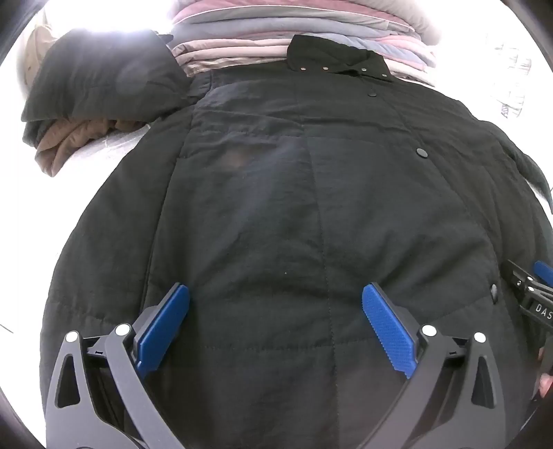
the point at <275, 46> camera depth: 38.7 cm.
depth excess of the point at <204, 113> over the point at <275, 266>: 9.1 cm.
distance to the point at <148, 156> minus distance to the point at <240, 294>: 5.8 cm.
farther from lens, the point at <315, 284> or the point at <154, 176>: The point at <154, 176>.
3D dist the point at <240, 294> to the point at <154, 176>: 11.4 cm.
3D distance between the point at <275, 266> and the point at <275, 46>: 53.4 cm.
